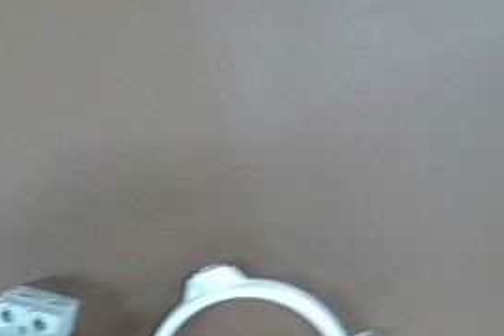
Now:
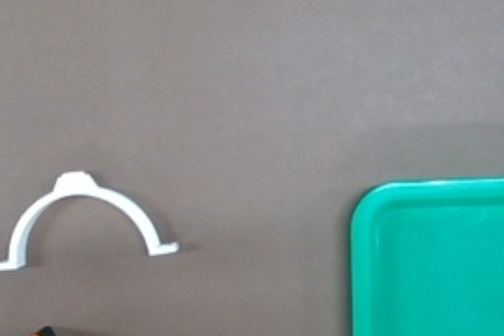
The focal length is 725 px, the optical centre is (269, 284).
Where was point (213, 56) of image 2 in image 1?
[376, 64]
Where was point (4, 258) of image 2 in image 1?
out of view
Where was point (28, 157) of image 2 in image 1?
[139, 258]
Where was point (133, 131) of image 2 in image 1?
[279, 192]
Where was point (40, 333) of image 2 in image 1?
out of view
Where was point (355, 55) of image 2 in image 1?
out of view
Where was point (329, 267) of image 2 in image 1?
out of view
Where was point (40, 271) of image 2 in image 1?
out of view
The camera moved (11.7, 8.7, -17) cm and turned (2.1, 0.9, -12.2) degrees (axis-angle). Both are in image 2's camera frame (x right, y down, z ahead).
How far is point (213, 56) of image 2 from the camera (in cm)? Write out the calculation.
In image 1: (376, 64)
Lens distortion: small
Without the rotation = (376, 64) rotated by (-2.1, -0.9, 12.2) degrees = (404, 119)
Disparity in x = 404 - 213 = 191 px
Pixels from centre = 404 - 269 = 135 px
Depth = (focal length * move right - pixels from centre * move ahead) / disparity = (725 * 11.7 - 135 * (-17)) / 191 = (8482.5 - (-2295)) / 191 = 10777.5 / 191 = 56.4 cm
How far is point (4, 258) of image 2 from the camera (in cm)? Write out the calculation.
In image 1: out of view, so can't triangulate
Depth by eye ≈ 60.2 cm
